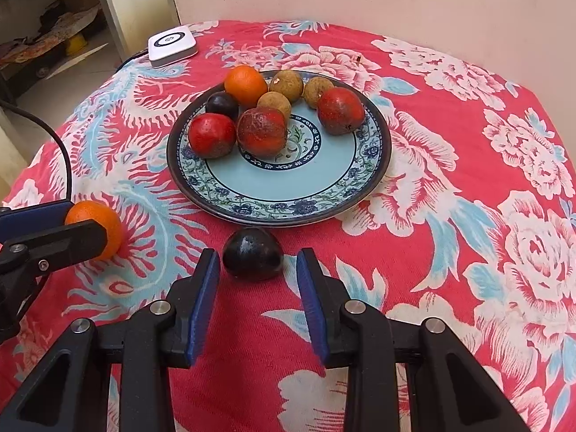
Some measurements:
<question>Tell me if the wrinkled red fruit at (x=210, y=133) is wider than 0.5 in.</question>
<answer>yes</answer>
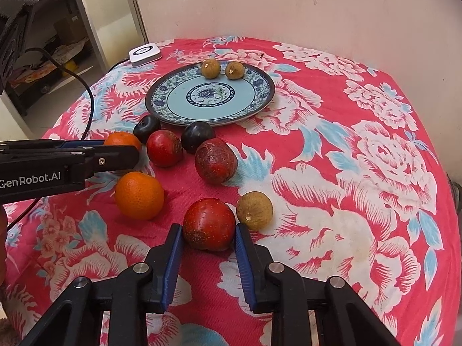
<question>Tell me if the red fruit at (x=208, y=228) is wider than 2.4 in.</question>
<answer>no</answer>
